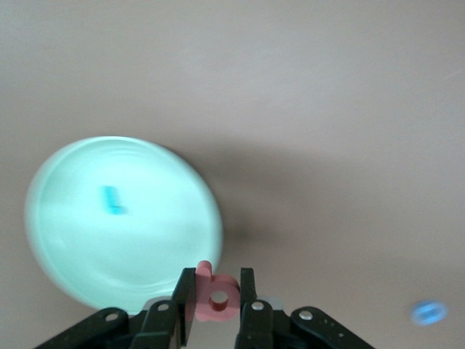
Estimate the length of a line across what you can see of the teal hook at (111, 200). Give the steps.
True size ≈ 3.3 cm
Edge pixels: (105, 186), (118, 213)
Apparent size = sqrt((118 - 105)^2 + (213 - 186)^2) = 30 px
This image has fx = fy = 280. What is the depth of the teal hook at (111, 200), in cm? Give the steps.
Depth = focal length * true size / apparent size = 280 * 3.3 / 30 = 30.8 cm
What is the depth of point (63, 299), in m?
0.345
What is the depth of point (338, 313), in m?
0.324
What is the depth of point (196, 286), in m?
0.154
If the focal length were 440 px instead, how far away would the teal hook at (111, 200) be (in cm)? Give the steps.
Depth = focal length * true size / apparent size = 440 * 3.3 / 30 = 48.4 cm
